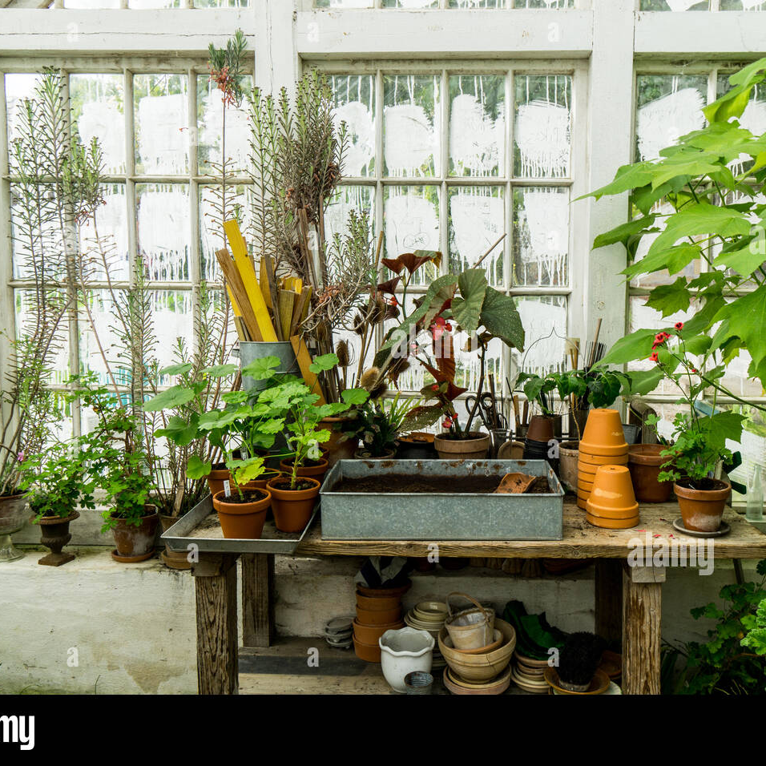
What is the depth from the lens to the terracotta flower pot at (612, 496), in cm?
171.1
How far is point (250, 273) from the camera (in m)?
1.909
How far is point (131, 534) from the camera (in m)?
2.301
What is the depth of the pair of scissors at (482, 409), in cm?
216.2
